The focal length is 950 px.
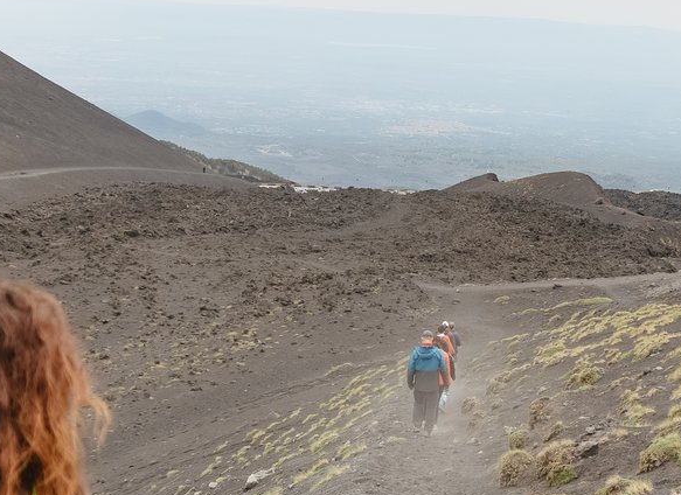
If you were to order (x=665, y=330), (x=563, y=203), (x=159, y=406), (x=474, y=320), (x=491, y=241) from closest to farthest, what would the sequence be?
(x=665, y=330) → (x=159, y=406) → (x=474, y=320) → (x=491, y=241) → (x=563, y=203)

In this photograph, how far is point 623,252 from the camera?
42.0 meters

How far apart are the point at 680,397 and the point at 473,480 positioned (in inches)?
123

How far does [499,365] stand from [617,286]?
14200mm

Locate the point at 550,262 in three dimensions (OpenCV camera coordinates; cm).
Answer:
(905, 58, 4041)

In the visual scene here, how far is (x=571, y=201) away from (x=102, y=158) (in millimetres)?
32601

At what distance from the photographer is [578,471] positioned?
10.8m

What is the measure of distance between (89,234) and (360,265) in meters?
12.2

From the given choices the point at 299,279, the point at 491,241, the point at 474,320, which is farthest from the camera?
the point at 491,241

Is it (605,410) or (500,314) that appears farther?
(500,314)

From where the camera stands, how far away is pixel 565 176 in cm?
6478

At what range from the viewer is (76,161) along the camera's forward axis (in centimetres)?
6830

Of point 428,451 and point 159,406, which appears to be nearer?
point 428,451

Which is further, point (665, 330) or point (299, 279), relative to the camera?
point (299, 279)

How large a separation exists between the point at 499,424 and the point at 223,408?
1015 cm

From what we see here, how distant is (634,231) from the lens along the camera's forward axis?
46243mm

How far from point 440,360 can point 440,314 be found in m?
16.6

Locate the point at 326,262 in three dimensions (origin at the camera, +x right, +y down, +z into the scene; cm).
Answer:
(-50, 65, 4065)

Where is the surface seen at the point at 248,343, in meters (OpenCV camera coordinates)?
(-2.65, 2.89, 29.06)

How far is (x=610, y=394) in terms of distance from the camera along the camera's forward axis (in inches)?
562

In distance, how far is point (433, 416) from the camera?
1472cm

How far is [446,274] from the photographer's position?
38364 millimetres

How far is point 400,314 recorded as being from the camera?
104 feet
